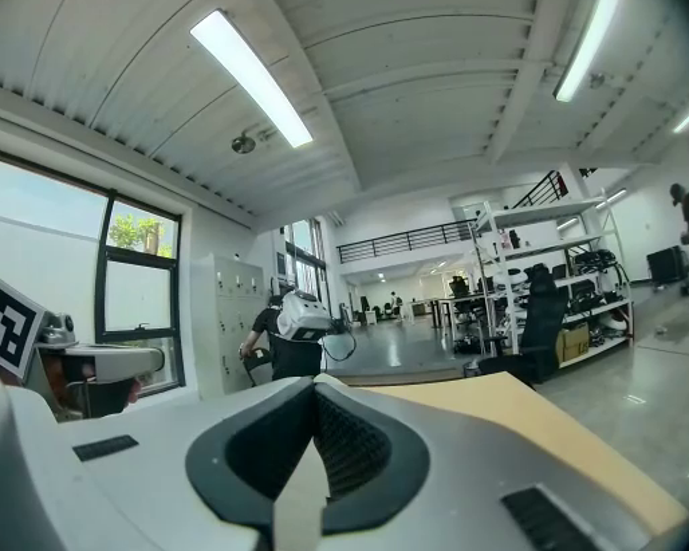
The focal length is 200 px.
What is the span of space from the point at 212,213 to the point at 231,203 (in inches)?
14.28

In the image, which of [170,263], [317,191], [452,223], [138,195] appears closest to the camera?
[138,195]

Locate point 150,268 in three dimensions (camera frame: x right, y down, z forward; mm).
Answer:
(-2112, -92, 1654)

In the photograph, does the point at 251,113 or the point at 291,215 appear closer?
the point at 251,113

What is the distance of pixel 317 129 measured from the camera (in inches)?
67.32

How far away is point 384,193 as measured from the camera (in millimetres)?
2663

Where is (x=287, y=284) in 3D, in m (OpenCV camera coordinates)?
(-0.998, 0.164, 3.464)

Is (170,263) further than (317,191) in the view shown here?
No

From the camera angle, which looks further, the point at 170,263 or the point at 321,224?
the point at 321,224

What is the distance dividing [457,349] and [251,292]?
2.817m

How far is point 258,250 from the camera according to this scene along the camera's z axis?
3227 millimetres

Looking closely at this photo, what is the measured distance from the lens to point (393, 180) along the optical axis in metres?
2.570

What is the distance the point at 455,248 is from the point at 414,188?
93.77 inches

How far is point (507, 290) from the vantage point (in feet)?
5.750

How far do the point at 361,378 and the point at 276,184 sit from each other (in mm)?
2775

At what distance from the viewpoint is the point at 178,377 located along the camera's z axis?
1700mm

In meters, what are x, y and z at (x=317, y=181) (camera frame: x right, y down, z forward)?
(-0.347, -1.260, 2.570)

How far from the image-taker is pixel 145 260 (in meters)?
1.584

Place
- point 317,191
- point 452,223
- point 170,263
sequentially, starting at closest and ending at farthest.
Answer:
point 170,263 → point 317,191 → point 452,223

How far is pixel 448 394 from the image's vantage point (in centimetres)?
68.1

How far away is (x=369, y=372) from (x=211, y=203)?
303.5cm

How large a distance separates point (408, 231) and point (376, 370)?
126.84 inches

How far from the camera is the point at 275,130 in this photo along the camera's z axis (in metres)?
1.613
